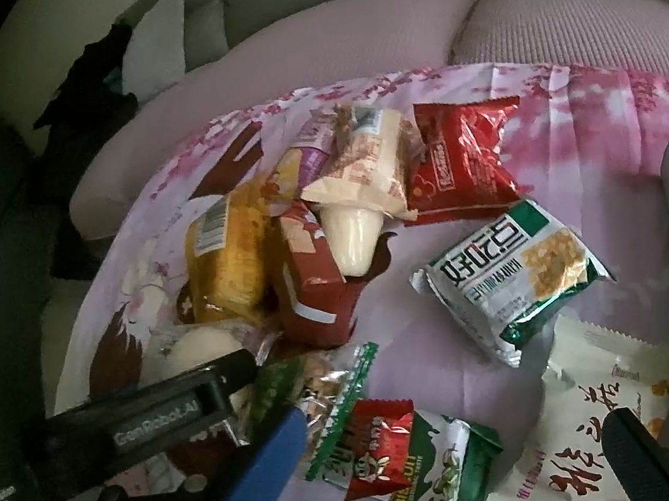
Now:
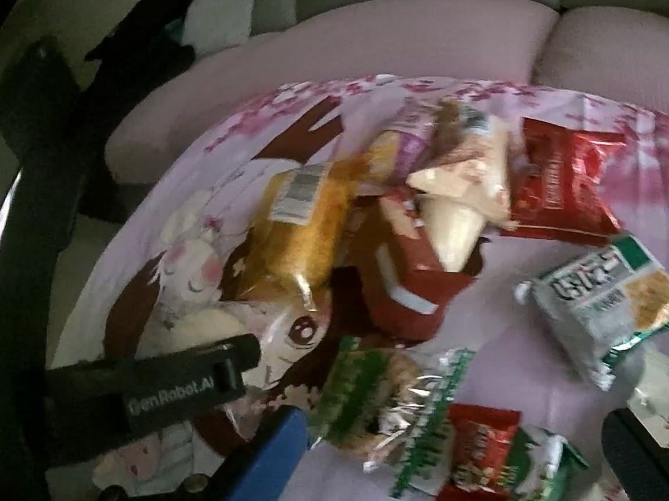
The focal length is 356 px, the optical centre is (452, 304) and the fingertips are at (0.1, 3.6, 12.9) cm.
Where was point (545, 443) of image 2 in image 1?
[445, 429]
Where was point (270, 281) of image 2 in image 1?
[214, 310]
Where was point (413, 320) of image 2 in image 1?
[321, 330]
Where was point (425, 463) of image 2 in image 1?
[340, 460]
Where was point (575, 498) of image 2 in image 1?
[497, 483]
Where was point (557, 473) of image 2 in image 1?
[465, 458]
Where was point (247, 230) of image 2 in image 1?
[187, 269]
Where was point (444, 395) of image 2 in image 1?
[350, 394]
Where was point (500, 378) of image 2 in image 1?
[412, 370]
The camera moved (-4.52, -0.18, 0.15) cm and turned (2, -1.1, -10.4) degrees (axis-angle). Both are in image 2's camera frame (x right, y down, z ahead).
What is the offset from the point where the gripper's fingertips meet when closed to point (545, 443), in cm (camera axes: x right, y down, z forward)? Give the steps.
Match in image 1: (445, 429)
Lens distortion: too large to triangulate
Depth ≈ 12.7 cm
Right of the camera ≈ 3.6 cm
Down from the camera ≈ 5.4 cm
From the fingertips = (right, down, depth) - fingertips = (3.6, 5.4, 12.7) - (0.1, 3.6, 12.9) = (3.5, 1.8, -0.2) cm
Would closing now pinch that exact spot? maybe
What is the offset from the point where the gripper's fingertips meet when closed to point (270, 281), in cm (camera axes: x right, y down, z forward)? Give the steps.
Match in image 1: (214, 310)
Lens distortion: too large to triangulate
Depth ≈ 18.8 cm
Right of the camera ≈ -10.6 cm
Down from the camera ≈ -1.3 cm
From the fingertips = (right, down, depth) - fingertips = (-10.6, -1.3, 18.8) - (0.1, 3.6, 12.9) = (-10.7, -4.9, 5.9) cm
Would closing now pinch that exact spot? no
